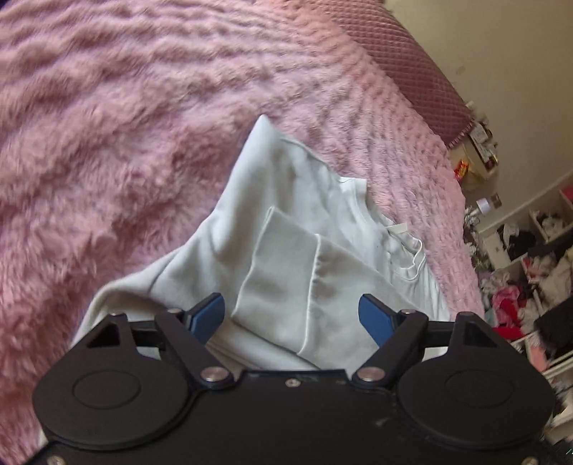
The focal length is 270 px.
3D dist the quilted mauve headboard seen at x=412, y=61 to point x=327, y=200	1681 mm
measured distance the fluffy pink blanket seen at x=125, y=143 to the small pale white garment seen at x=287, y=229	160 mm
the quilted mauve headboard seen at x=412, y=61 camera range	1362 mm
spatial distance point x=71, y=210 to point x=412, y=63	1918 mm
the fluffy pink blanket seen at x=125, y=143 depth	168 mm
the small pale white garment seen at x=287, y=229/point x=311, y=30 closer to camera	the small pale white garment seen at x=287, y=229
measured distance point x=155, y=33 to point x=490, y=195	2891 mm
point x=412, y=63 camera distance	1371 mm
